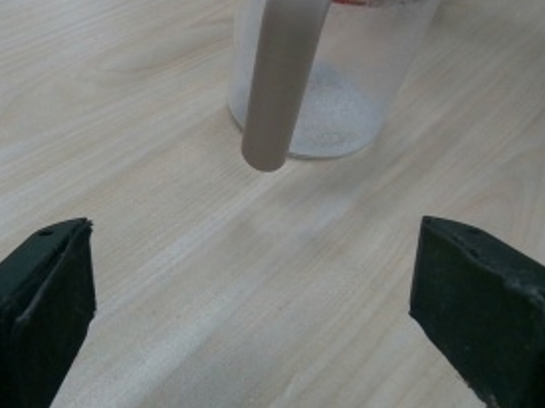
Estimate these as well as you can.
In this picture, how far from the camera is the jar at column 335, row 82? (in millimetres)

173 millimetres

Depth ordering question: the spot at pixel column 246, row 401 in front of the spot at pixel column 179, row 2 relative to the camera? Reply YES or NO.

YES

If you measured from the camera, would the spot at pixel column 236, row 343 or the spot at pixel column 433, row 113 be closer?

the spot at pixel column 236, row 343

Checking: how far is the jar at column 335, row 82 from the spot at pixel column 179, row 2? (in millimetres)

170 millimetres

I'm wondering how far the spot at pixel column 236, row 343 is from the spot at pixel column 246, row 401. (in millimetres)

19 millimetres

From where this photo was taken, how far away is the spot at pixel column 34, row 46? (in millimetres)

233 millimetres

